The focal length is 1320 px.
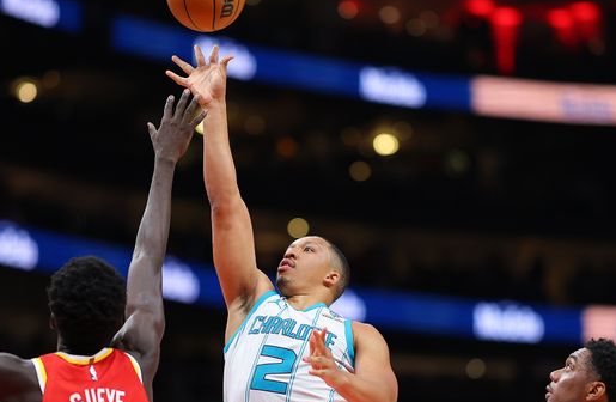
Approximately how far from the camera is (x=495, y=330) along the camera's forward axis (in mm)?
23674

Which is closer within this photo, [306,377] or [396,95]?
[306,377]

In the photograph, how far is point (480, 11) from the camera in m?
28.8

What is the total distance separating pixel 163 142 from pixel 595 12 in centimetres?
2497

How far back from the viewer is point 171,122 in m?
5.38

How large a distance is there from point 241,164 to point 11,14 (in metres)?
6.24

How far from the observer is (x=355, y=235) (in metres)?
28.2

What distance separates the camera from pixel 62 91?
2611 cm

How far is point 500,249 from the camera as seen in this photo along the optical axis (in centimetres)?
2881

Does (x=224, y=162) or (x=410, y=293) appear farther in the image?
(x=410, y=293)

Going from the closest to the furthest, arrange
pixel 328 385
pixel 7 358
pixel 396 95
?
pixel 7 358 < pixel 328 385 < pixel 396 95

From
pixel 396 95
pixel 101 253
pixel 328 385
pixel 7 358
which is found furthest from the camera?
pixel 396 95

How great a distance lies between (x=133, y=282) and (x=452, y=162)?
2460 cm

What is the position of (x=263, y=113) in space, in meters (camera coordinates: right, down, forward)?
(-0.96, -1.91, 28.63)

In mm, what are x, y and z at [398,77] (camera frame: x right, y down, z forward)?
(1694, -2310, 24784)

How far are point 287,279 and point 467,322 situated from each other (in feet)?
59.7

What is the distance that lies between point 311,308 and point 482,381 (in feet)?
72.9

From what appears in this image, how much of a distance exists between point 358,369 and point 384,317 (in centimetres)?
1787

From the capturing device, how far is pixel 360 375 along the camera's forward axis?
5.21 meters

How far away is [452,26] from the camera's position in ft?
96.2

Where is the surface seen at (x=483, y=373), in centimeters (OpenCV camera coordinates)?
(386, 380, 2902)

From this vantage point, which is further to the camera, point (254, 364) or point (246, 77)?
point (246, 77)

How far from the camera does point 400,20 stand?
96.5 feet
